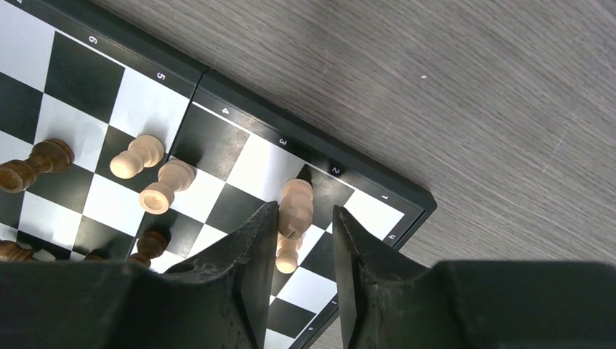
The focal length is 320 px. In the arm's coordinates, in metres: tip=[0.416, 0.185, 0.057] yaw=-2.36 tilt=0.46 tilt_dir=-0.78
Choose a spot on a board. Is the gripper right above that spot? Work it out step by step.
Board: at (99, 86)
Going straight down, the gripper lands at: (303, 210)
Error right in the picture ~ -0.098 m
Error up in the picture ~ 0.054 m
Picture right, in the arm's axes = (cos(yaw), sin(yaw)) = (cos(-2.36), sin(-2.36)) = (-0.710, -0.704)
Picture up, in the arm's axes = (-sin(yaw), cos(yaw)) = (0.704, -0.710)
Move = error right * picture right + error up * picture up = -0.098 * (-0.710, -0.704) + 0.054 * (0.704, -0.710) = (0.108, 0.031) m
New position = tip + move = (0.416, 0.185) + (0.108, 0.031) = (0.524, 0.216) m
Length of the move = sqrt(0.108**2 + 0.031**2) = 0.112 m
Lined up (within 0.02 m)? 0.112 >= 0.02, so no
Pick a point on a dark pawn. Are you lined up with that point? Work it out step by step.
Dark pawn: at (152, 243)
Going straight down, the gripper lands at: (303, 210)
Error right in the picture ~ -0.088 m
Error up in the picture ~ -0.033 m
Picture right, in the arm's axes = (cos(yaw), sin(yaw)) = (cos(-2.36), sin(-2.36)) = (-0.710, -0.704)
Picture up, in the arm's axes = (-sin(yaw), cos(yaw)) = (0.704, -0.710)
Move = error right * picture right + error up * picture up = -0.088 * (-0.710, -0.704) + (-0.033) * (0.704, -0.710) = (0.039, 0.085) m
New position = tip + move = (0.416, 0.185) + (0.039, 0.085) = (0.455, 0.270) m
Length of the move = sqrt(0.039**2 + 0.085**2) = 0.094 m
Lined up (within 0.02 m)? 0.094 >= 0.02, so no
